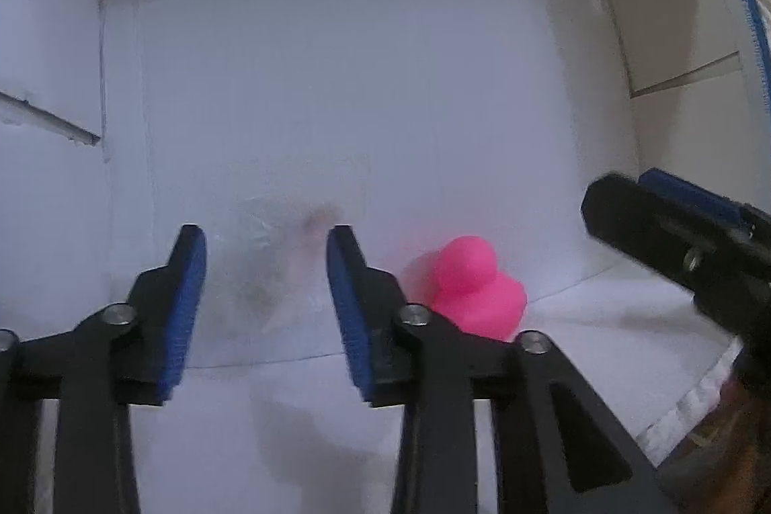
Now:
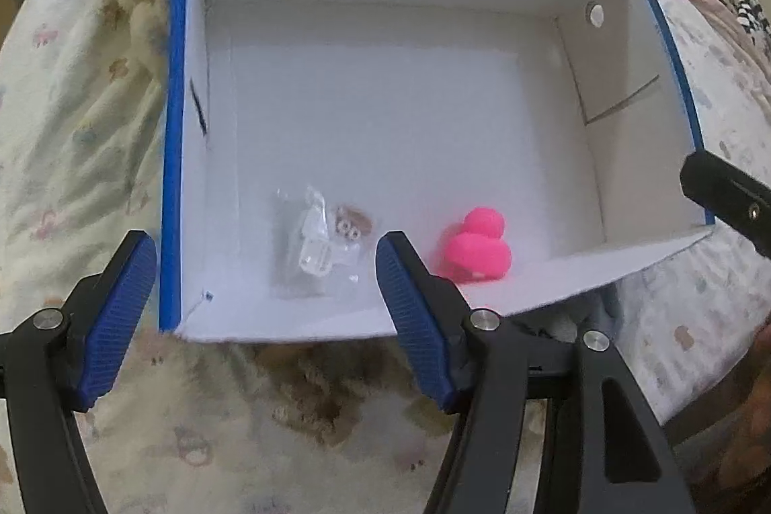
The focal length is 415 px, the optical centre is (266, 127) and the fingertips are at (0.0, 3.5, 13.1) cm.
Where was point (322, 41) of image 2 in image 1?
out of view
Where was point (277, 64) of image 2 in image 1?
[206, 16]
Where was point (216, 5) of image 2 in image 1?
out of view
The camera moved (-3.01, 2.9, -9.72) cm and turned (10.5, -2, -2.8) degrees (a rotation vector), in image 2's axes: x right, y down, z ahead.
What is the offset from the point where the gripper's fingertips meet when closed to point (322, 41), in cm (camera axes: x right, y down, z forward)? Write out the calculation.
Same point in image 1: out of view, so can't triangulate
Depth by eye ≈ 29.9 cm
Right of the camera = (x − centre x) × depth / focal length = (322 − 266) × 29.9 / 415 = 4.0 cm
Down from the camera = (y − centre y) × depth / focal length = (41 − 127) × 29.9 / 415 = -6.2 cm
Offset = (right, down, depth) − fingertips = (4.0, -6.2, 29.9) − (0.0, 3.5, 13.1) = (4.0, -9.7, 16.8) cm
Is that point where the fingertips would close? no
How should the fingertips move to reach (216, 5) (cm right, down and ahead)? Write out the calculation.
Same point in image 1: out of view, so can't triangulate
Depth by eye ≈ 30.7 cm
Right of the camera ≈ -3.8 cm
Down from the camera ≈ -9.3 cm
Offset = (right, down, depth) − fingertips = (-3.8, -9.3, 30.7) − (0.0, 3.5, 13.1) = (-3.8, -12.8, 17.6) cm
Is that point where the fingertips would close? no
